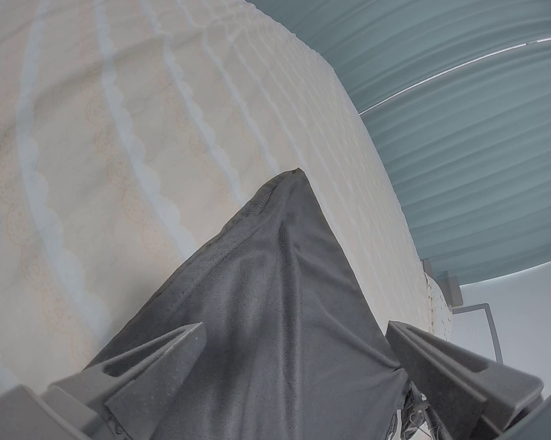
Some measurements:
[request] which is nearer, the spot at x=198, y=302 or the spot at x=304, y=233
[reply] The spot at x=198, y=302.
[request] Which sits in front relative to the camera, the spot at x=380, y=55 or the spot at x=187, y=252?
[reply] The spot at x=187, y=252.
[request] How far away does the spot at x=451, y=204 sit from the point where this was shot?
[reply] Approx. 115.3 centimeters.
